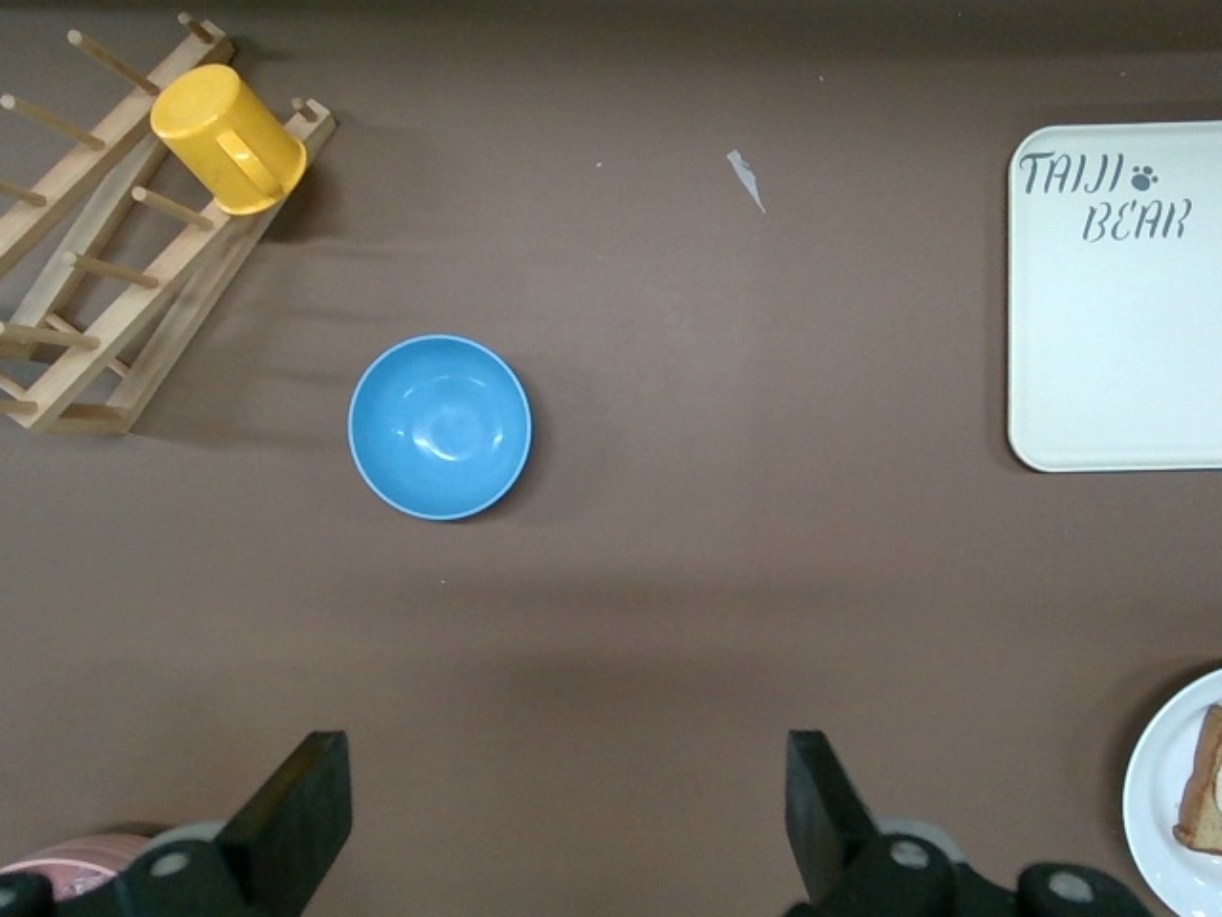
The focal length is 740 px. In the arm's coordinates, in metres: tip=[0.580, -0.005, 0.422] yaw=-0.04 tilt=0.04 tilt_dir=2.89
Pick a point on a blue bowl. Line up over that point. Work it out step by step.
Blue bowl: pixel (440, 415)
Spot straight below the gripper: (623, 503)
Gap right in the image ≈ -0.140 m
Gap up in the image ≈ 0.071 m
Image right, in the arm's axes = (cos(yaw), sin(yaw)) = (cos(-0.04), sin(-0.04)) = (0.999, -0.040)
Image up, in the arm's axes = (-sin(yaw), cos(yaw)) = (0.040, 0.999)
Move = gap right × image right + gap up × image up = -0.140 × (0.999, -0.040) + 0.071 × (0.040, 0.999) = (-0.137, 0.077) m
New position = tip + move = (0.580, -0.005) + (-0.137, 0.077) = (0.443, 0.072) m
Length of the move = √((-0.137)² + 0.077²) = 0.157 m
Lined up before the move (within 0.02 m)? 0.157 ≥ 0.02, so no
